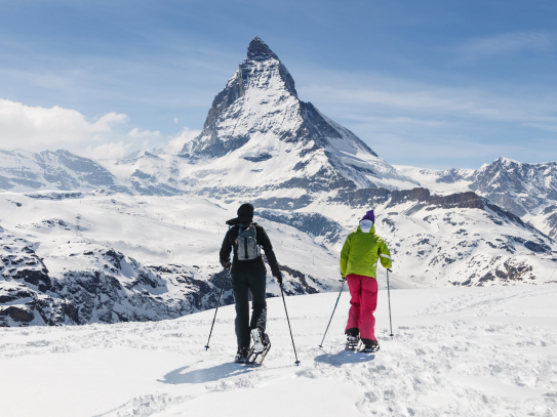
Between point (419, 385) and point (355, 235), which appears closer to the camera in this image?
point (419, 385)

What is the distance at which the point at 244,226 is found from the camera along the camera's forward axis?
953 cm

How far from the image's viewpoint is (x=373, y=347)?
33.3ft

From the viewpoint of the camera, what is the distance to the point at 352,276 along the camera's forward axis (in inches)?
432

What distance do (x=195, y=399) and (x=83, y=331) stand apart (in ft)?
31.1

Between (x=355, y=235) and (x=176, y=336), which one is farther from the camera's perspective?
(x=176, y=336)

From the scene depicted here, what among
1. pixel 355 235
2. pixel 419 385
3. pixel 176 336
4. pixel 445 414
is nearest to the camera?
pixel 445 414

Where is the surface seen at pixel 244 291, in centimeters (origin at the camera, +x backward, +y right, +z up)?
(-958, -69, -170)

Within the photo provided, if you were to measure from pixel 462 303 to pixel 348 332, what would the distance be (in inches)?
560

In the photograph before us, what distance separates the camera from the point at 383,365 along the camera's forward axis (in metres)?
8.44

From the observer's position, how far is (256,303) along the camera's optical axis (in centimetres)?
960

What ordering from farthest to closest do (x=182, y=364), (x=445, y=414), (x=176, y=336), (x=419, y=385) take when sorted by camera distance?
(x=176, y=336), (x=182, y=364), (x=419, y=385), (x=445, y=414)

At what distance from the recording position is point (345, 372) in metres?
7.72

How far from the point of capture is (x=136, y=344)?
35.9ft

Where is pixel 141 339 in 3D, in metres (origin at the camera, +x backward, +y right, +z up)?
(-11.87, -3.46, -3.32)

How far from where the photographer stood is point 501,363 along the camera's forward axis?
333 inches

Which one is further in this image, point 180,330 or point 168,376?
point 180,330

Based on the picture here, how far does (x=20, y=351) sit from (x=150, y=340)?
3033mm

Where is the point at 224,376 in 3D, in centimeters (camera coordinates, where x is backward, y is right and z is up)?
(-790, -91, -282)

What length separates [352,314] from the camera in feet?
35.0

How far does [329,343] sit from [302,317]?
7066 mm

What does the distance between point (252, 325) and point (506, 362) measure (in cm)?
469

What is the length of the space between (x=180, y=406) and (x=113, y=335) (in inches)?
299
